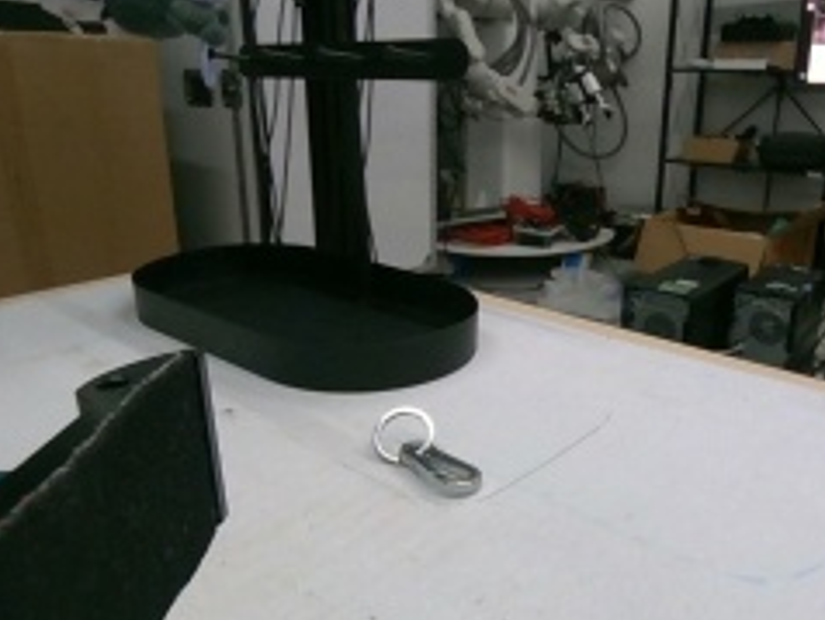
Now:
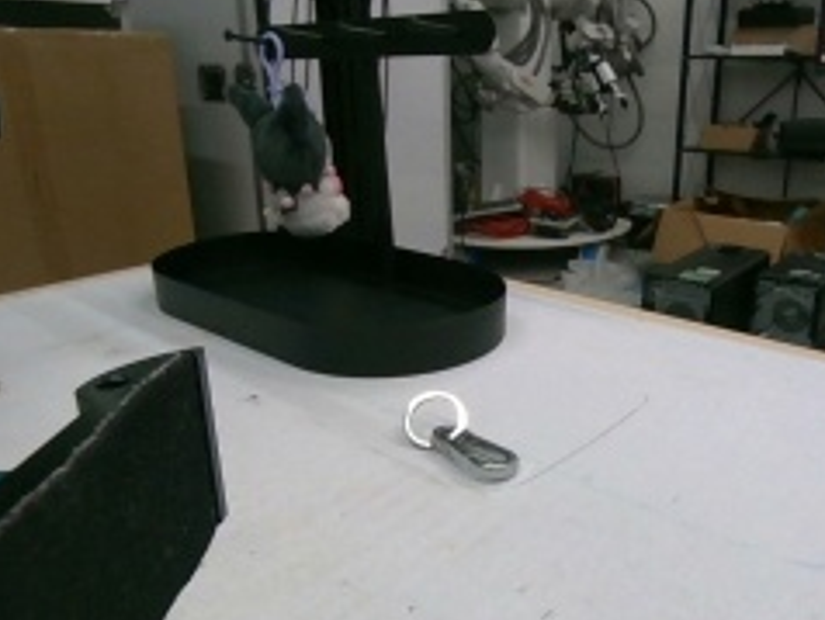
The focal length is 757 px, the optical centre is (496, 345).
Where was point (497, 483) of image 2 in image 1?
[460, 498]
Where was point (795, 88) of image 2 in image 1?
[776, 102]
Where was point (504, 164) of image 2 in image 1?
[489, 172]
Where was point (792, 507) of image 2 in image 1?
[739, 523]
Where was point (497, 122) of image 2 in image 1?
[482, 130]
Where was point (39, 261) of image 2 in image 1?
[20, 264]
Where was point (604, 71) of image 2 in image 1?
[589, 81]
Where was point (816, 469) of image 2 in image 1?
[765, 487]
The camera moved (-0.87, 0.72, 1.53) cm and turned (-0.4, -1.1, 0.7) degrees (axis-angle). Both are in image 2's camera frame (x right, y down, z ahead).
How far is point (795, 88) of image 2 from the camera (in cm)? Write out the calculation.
Same point in image 1: (776, 102)
Lens distortion: small
With the camera's turn undone = (776, 102) rotated by (0.4, 1.1, -0.7) degrees = (790, 91)
Shift in x = 790 − 795 = -5 px, too small to triangulate
Depth by eye ≈ 305.0 cm
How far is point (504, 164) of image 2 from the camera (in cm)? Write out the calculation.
Same point in image 1: (489, 172)
Lens distortion: small
With the camera's turn undone = (489, 172) rotated by (0.4, 1.1, -0.7) degrees = (501, 166)
Shift in x = 501 − 504 = -3 px, too small to triangulate
Depth by eye ≈ 312.5 cm
